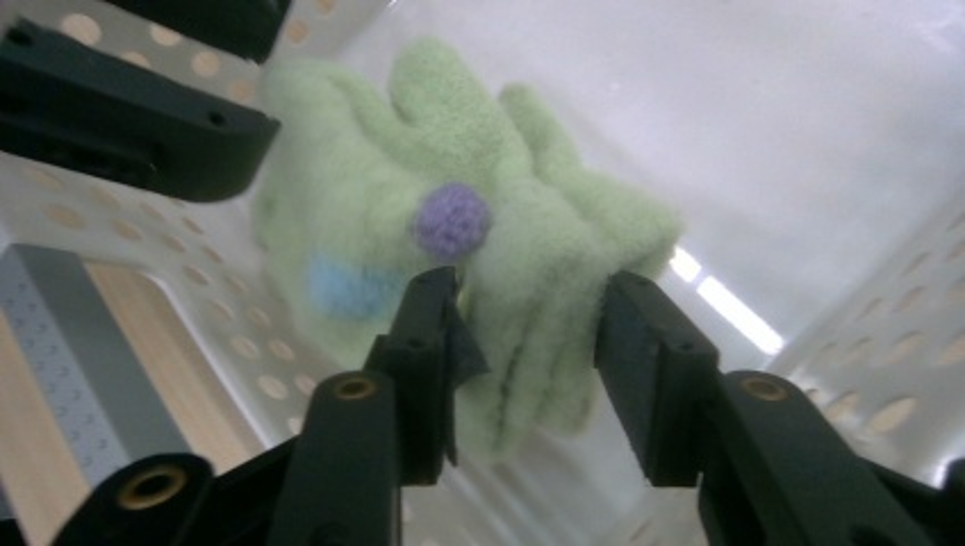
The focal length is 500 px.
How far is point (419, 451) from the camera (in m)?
0.070
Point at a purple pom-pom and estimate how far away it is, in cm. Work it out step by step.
Pixel: (451, 221)
Endpoints: (426, 197), (476, 247)
Apparent span = √((476 − 426)² + (247 − 197)²) = 71 px
Real span ≈ 1.4 cm
Distance = focal length × real span / apparent span = 500 × 1.4 / 71 = 9.9 cm
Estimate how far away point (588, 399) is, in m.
0.104
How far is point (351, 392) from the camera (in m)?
0.066
